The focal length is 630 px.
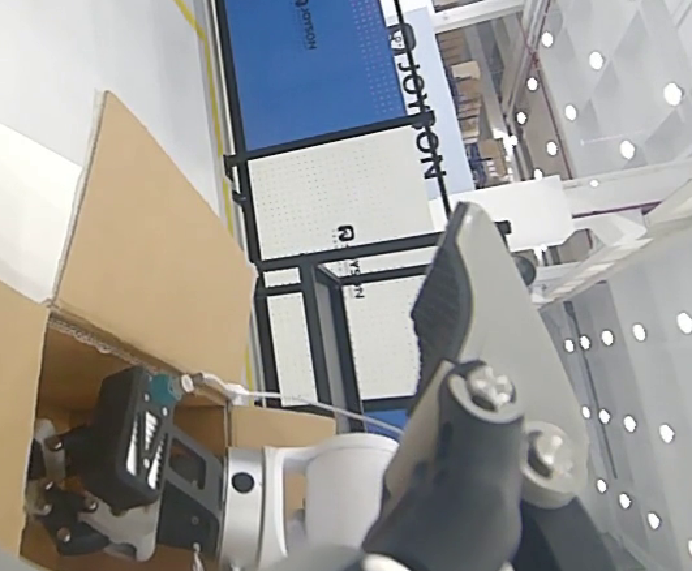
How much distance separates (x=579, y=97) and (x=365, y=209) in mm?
3382

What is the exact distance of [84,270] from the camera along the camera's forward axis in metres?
0.281

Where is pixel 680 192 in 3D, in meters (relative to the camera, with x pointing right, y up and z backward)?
(2.154, 0.637, -4.773)

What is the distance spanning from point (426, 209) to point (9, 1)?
7.319 feet

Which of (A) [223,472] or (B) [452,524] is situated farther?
(A) [223,472]

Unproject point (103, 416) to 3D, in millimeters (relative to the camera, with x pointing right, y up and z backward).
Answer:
(-128, -73, -331)

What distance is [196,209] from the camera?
1.358 ft

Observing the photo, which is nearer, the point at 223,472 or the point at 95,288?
the point at 95,288

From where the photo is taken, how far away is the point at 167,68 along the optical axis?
2.710m

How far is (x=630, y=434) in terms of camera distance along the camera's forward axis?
662.6 centimetres

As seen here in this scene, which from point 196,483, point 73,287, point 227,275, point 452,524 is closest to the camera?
point 452,524

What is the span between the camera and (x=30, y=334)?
240 mm

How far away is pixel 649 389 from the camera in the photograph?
6.379 metres

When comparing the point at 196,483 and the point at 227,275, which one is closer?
the point at 196,483

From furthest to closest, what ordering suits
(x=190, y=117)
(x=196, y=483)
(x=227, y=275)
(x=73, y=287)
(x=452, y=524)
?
(x=190, y=117) > (x=227, y=275) > (x=196, y=483) > (x=73, y=287) > (x=452, y=524)

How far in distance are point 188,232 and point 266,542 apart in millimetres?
193

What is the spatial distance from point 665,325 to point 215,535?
6.240 m

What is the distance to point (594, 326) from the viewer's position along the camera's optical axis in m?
6.734

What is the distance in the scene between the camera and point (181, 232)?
0.390 metres

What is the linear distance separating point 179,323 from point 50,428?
0.393 ft

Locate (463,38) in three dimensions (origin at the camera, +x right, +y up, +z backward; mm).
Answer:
(1041, 2154, -5717)

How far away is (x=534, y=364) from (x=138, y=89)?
2.506m

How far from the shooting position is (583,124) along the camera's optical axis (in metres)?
5.865
